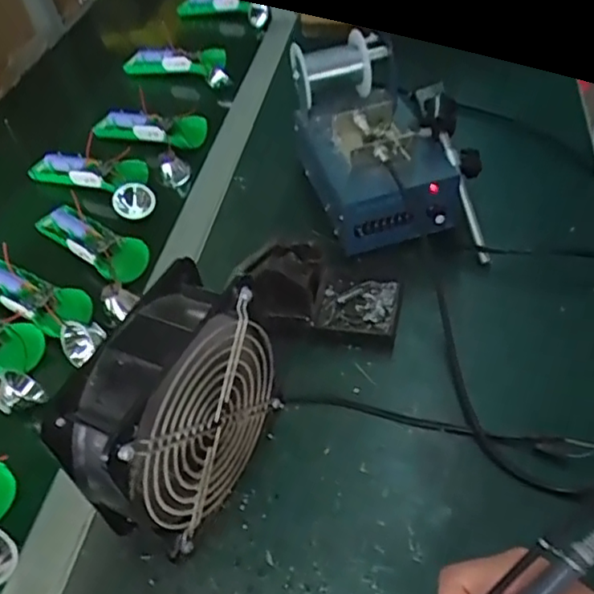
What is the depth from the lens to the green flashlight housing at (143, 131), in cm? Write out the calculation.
Edge pixels: (93, 126), (207, 133)
Actual span parallel to the image plane ≈ 12.5 cm
Span in the image = √((207 - 93)² + (133 - 126)²) = 114 px
Focal length ≈ 630 px
Depth = focal length × actual span / span in the image = 630 × 12.5 / 114 = 69.1 cm
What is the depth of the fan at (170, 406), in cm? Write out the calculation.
Edge pixels: (250, 278), (97, 509)
Actual span parallel to the image plane ≈ 18.1 cm
Span in the image = √((250 - 97)² + (509 - 278)²) = 277 px
Depth = focal length × actual span / span in the image = 630 × 18.1 / 277 = 41.2 cm
